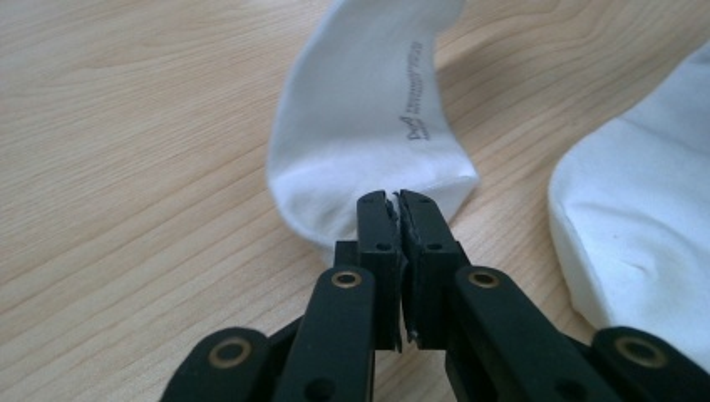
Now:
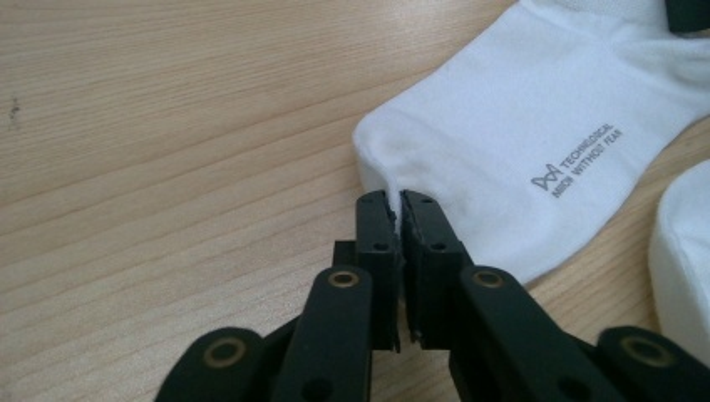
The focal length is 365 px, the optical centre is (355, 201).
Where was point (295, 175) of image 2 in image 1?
[232, 222]
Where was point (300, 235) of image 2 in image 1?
[244, 275]
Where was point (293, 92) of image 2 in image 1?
[222, 148]
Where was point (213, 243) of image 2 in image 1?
[164, 300]
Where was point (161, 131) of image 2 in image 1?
[104, 207]
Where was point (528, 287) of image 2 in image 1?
hidden
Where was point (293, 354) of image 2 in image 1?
on the gripper
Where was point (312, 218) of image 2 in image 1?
[252, 258]
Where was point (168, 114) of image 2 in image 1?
[108, 191]
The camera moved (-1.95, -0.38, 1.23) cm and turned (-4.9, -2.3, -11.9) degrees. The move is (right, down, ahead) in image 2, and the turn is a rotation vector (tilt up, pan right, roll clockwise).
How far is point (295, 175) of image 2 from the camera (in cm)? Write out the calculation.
Same point in image 1: (232, 222)
Lens distortion: small
Without the rotation = (232, 222) rotated by (4.9, 2.3, 11.9) degrees = (249, 167)
Shift in x = 249 - 295 = -46 px
Pixels from centre = 249 - 355 = -106 px
Depth = (focal length * move right - pixels from centre * move ahead) / shift = (365 * (-1.95) - (-106) * 1.23) / (-46) = (-711.75 - (-130.38)) / (-46) = -581.37 / (-46) = 12.6 cm
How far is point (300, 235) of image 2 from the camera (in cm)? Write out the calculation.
Same point in image 1: (244, 275)
Lens distortion: small
Without the rotation = (244, 275) rotated by (4.9, 2.3, 11.9) degrees = (251, 220)
Shift in x = 251 - 300 = -49 px
Pixels from centre = 251 - 355 = -104 px
Depth = (focal length * move right - pixels from centre * move ahead) / shift = (365 * (-1.95) - (-104) * 1.23) / (-49) = (-711.75 - (-127.92)) / (-49) = -583.83 / (-49) = 11.9 cm
